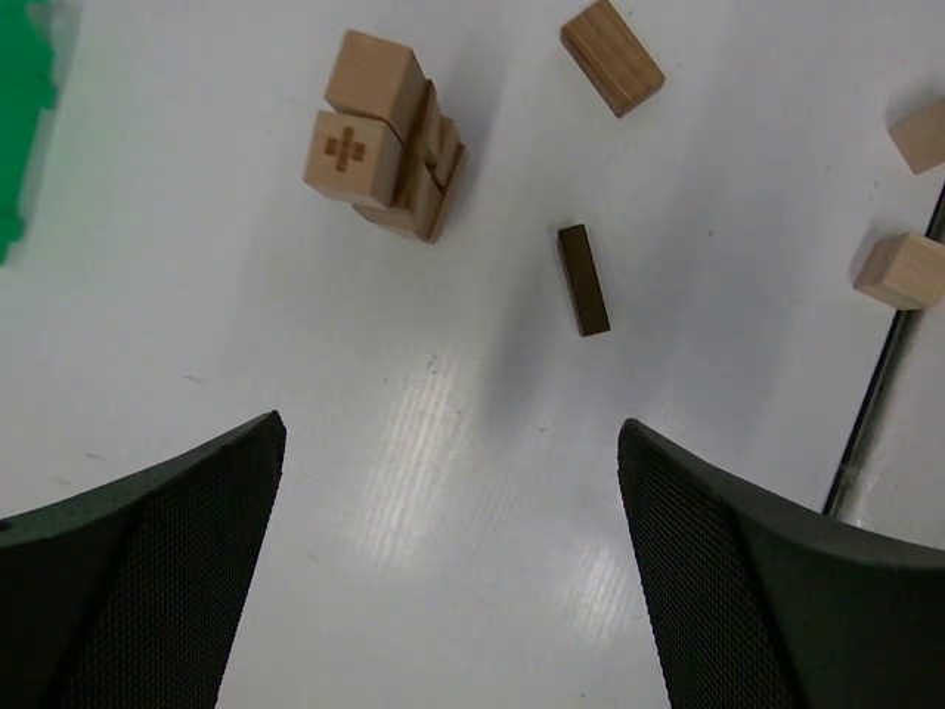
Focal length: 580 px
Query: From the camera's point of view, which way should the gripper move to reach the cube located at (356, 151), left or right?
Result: Left
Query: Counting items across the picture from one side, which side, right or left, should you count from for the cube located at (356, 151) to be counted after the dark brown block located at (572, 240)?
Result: Right
